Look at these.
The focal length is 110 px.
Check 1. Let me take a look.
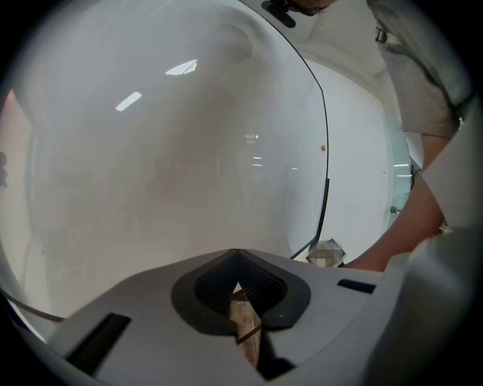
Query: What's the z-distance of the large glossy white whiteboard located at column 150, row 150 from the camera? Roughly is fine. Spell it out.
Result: ninety-three millimetres
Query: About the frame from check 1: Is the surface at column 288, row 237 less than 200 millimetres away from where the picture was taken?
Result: no
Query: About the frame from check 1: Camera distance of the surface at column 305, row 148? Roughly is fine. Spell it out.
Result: three hundred four millimetres
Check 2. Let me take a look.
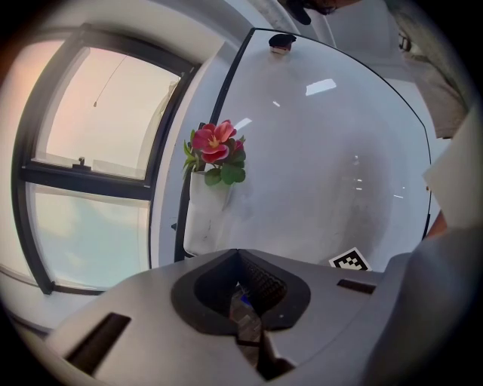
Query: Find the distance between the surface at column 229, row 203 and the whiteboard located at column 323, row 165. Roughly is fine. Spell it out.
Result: two hundred twenty-nine millimetres
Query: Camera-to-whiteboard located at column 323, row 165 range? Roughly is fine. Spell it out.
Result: two hundred fifteen millimetres
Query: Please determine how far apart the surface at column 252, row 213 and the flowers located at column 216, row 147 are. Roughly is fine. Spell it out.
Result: one hundred fifty-seven millimetres
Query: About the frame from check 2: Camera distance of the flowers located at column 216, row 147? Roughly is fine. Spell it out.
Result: one hundred thirty-five millimetres
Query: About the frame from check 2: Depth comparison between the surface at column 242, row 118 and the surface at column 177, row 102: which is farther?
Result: the surface at column 177, row 102
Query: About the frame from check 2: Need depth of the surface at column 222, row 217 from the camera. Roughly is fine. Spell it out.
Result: one hundred eighty-nine millimetres
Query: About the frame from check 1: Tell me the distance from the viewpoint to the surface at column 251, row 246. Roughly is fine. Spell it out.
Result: two hundred seven millimetres
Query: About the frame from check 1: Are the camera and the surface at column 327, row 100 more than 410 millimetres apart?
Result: yes
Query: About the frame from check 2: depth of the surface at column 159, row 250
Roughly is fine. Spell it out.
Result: three hundred sixty-nine millimetres
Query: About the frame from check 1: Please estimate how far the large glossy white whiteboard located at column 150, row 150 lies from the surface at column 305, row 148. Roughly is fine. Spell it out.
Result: three hundred sixty-seven millimetres
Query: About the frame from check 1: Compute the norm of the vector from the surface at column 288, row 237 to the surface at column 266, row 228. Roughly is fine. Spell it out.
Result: one hundred twenty-nine millimetres
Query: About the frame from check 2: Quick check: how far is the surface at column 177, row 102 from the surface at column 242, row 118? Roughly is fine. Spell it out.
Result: five hundred ninety-six millimetres
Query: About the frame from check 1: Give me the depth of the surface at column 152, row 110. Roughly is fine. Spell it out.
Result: eighty-five millimetres
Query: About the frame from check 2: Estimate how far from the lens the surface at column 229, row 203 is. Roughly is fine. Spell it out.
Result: two hundred forty-seven millimetres
